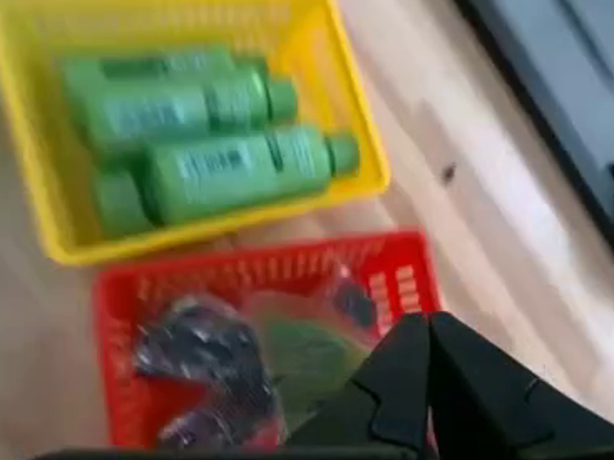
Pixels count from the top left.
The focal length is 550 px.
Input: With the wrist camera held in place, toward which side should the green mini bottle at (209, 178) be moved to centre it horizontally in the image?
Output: right
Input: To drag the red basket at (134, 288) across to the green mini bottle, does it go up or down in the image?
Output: up
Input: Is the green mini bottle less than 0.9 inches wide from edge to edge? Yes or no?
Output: no
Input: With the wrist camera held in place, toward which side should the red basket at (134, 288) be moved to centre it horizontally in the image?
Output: right
